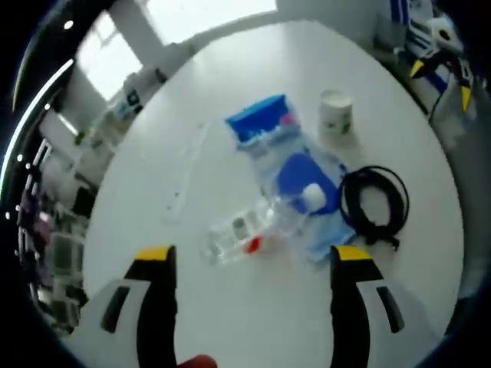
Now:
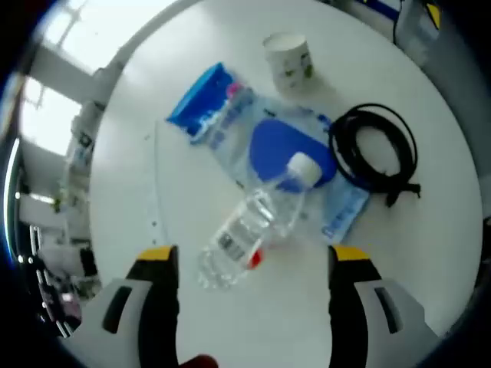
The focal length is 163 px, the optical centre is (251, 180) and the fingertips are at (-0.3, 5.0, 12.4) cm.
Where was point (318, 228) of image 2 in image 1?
[307, 245]
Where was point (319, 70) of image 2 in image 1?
[355, 127]
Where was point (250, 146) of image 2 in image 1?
[282, 167]
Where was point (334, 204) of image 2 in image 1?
[326, 231]
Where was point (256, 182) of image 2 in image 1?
[275, 194]
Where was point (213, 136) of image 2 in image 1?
[258, 149]
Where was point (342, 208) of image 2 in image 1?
[331, 237]
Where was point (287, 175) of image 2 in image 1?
[300, 197]
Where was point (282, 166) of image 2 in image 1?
[299, 190]
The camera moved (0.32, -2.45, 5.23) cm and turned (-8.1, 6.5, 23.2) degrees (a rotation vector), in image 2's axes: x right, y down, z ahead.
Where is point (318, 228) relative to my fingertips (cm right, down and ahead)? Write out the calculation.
Match in image 1: (307, 245)
Lens distortion: small
Corrected for the turn = (307, 245) rotated by (8.1, -6.5, -23.2) degrees = (301, 197)
Disparity in y = 197 − 228 = -31 px
Pixels from centre = 197 − 180 = 17 px
Depth = (focal length × move down − pixels from centre × move ahead) / disparity = (163 × (-2.45) − 17 × 5.23) / (-31) = (-399.35 − 88.91) / (-31) = -488.26 / (-31) = 15.8 cm
Right of the camera ≈ 7.1 cm
Down from the camera ≈ 5.1 cm
Offset = (right, down, depth) − fingertips = (7.1, 5.1, 15.8) − (-0.3, 5.0, 12.4) = (7.4, 0.1, 3.4) cm
If I closed now, would that point be between the fingertips? no
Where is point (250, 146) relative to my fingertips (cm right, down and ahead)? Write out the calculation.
Match in image 1: (282, 167)
Lens distortion: small
Corrected for the turn = (282, 167) rotated by (8.1, -6.5, -23.2) degrees = (252, 137)
Disparity in y = 137 − 146 = -9 px, too small to triangulate
Depth by eye ≈ 19.6 cm
Right of the camera = (x − centre x) × depth / focal length = (250 − 251) × 19.6 / 163 = -0.1 cm
Down from the camera = (y − centre y) × depth / focal length = (146 − 180) × 19.6 / 163 = -4.1 cm
Offset = (right, down, depth) − fingertips = (-0.1, -4.1, 19.6) − (-0.3, 5.0, 12.4) = (0.2, -9.1, 7.2) cm
If I closed now, would that point be between the fingertips? no
